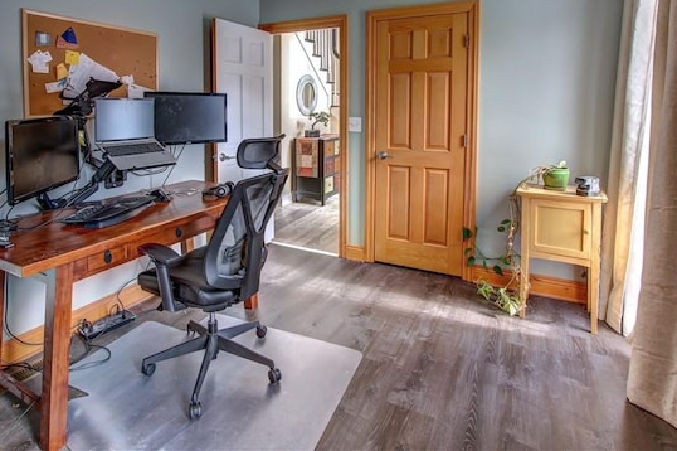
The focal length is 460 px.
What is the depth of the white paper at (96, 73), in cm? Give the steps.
Endpoints: (78, 56), (119, 80)
True size ≈ 27.2 cm
Size in the image = √((119 - 78)² + (80 - 56)²) = 48 px
Distance from the camera = focal length × true size / size in the image = 460 × 27.2 / 48 = 260.7 cm
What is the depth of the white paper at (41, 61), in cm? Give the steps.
Endpoints: (27, 59), (52, 59)
True size ≈ 13.4 cm
Size in the image = 52 - 27 = 25 px
Distance from the camera = focal length × true size / size in the image = 460 × 13.4 / 25 = 246.6 cm
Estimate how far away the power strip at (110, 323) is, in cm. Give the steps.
Endpoints: (77, 332), (136, 316)
True size ≈ 36.7 cm
Size in the image = √((136 - 77)² + (332 - 316)²) = 61 px
Distance from the camera = focal length × true size / size in the image = 460 × 36.7 / 61 = 276.8 cm
